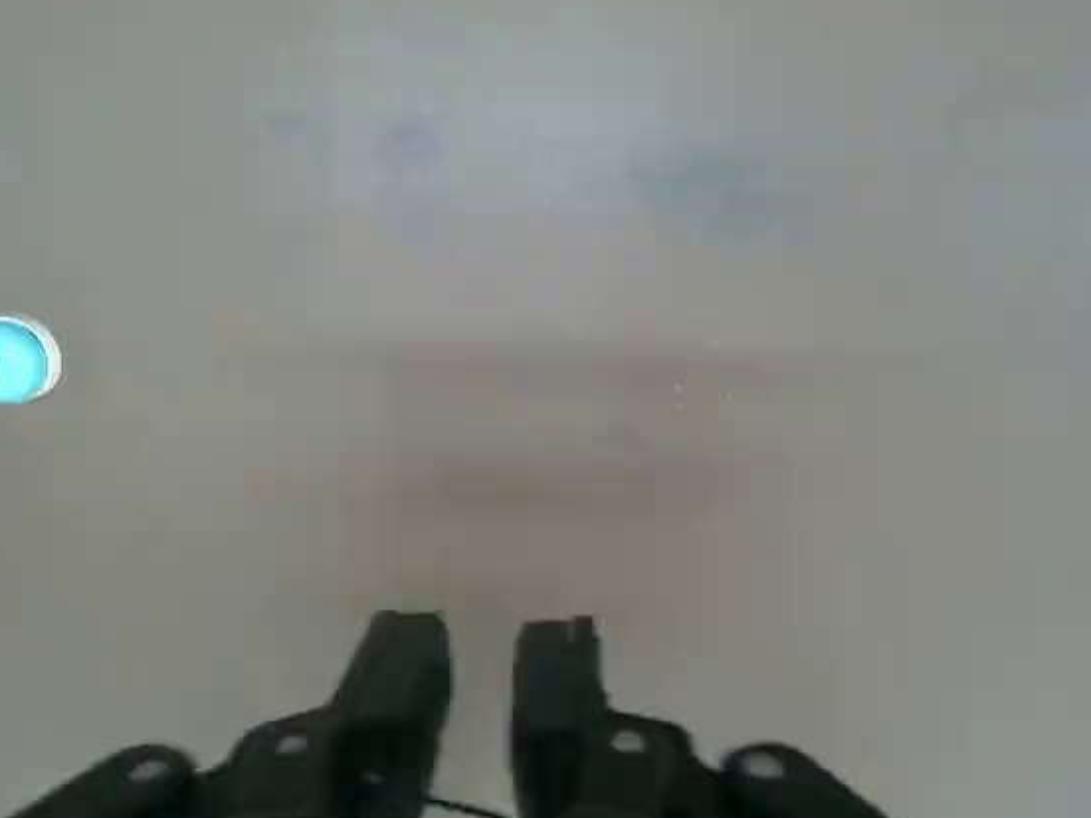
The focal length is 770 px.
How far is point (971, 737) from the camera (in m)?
0.661
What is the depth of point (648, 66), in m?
0.519
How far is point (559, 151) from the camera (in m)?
0.532
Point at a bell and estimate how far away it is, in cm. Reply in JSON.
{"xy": [6, 363], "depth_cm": 52.6}
